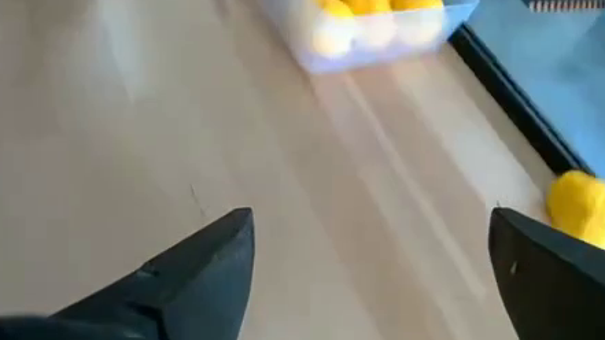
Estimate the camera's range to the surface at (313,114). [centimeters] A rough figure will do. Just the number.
37
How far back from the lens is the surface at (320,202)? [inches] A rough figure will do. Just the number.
13
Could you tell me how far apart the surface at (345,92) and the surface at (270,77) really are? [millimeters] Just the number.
66
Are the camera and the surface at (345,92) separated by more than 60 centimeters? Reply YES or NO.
NO.
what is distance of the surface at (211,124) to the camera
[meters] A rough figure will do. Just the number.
0.34
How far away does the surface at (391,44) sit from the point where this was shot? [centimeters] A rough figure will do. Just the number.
41
